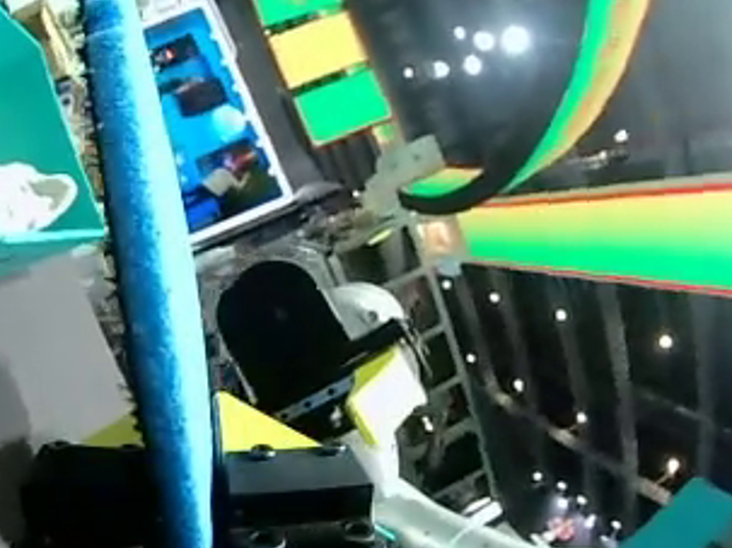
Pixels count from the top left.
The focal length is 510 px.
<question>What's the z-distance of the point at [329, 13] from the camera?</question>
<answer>7.44 metres</answer>
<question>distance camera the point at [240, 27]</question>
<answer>7.00 metres</answer>
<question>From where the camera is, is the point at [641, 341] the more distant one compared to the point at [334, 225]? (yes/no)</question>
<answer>Yes</answer>
